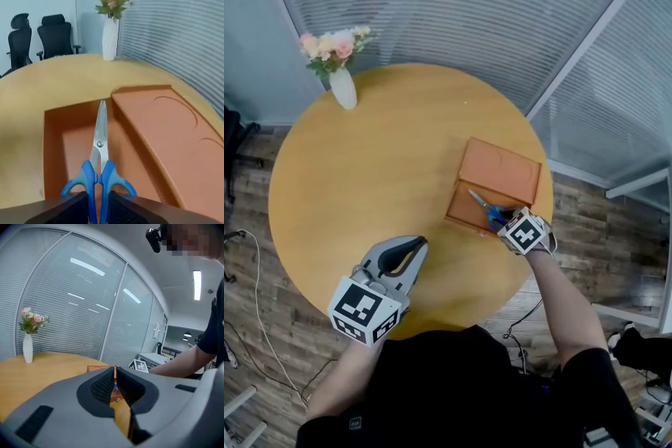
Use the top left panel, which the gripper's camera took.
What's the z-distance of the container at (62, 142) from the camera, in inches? 7.4 in
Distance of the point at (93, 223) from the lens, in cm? 7.0 cm
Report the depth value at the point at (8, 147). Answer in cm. 15.8 cm
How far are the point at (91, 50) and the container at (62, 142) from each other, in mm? 1470 mm
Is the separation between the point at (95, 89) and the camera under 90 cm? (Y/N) Y
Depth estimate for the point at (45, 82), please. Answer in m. 0.365 m
